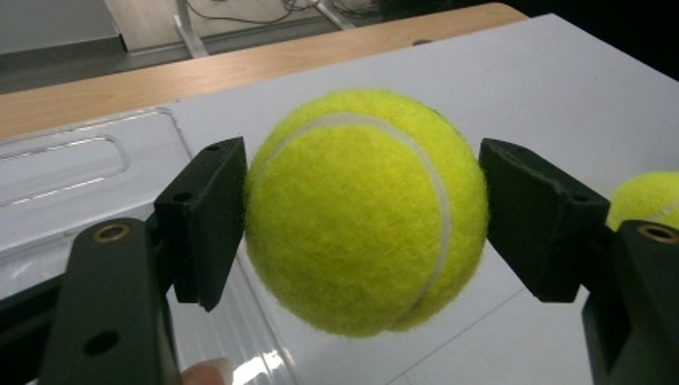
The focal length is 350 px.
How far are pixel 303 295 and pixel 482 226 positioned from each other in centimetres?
5.1

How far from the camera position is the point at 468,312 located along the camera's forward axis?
0.23 m

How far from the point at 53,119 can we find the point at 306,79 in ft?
0.82

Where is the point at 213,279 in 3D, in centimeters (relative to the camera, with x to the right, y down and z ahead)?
(-2.9, 2.1, 8.2)

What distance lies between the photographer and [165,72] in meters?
0.39

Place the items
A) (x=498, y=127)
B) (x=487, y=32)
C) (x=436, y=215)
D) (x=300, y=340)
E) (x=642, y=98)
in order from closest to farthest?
(x=436, y=215)
(x=300, y=340)
(x=498, y=127)
(x=642, y=98)
(x=487, y=32)

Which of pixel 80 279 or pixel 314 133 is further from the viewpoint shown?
pixel 314 133

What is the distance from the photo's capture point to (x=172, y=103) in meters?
0.33

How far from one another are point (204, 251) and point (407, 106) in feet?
0.20

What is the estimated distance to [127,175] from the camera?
10.47 inches

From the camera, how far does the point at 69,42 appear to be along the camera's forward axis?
1.37 metres

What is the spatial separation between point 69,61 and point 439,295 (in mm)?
1824

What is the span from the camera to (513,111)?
0.39 metres

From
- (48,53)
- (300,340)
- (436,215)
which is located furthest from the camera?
(48,53)

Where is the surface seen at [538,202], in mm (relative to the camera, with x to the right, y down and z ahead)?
(48, 3, 82)

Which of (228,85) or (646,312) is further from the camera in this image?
(228,85)

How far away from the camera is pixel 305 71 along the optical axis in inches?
15.24

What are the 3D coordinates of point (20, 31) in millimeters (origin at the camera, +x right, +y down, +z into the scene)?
(-1176, -594, 1278)

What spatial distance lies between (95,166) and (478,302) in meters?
0.30

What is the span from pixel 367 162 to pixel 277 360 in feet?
0.52

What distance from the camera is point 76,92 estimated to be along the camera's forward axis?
35.7 cm

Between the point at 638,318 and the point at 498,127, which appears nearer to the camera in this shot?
the point at 638,318

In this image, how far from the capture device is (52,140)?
0.28 m
